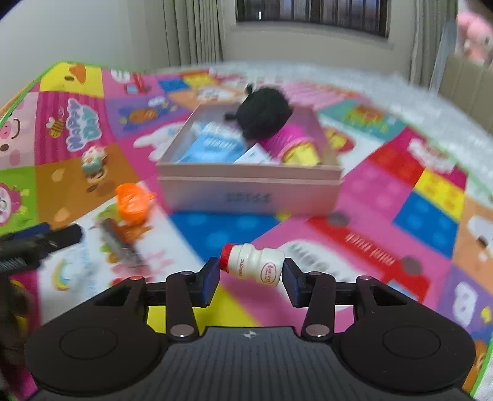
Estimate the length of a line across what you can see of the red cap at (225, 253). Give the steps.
Actual size ≈ 1.7 cm
Edge pixels: (222, 270), (228, 243)
Size in the image = √((228 − 222)² + (270 − 243)²) = 28 px
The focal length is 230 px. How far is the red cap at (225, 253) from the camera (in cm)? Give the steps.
Distance = focal length × actual size / size in the image = 230 × 1.7 / 28 = 14.0 cm
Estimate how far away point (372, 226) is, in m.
0.240
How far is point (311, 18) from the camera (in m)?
1.418
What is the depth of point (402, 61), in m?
1.432
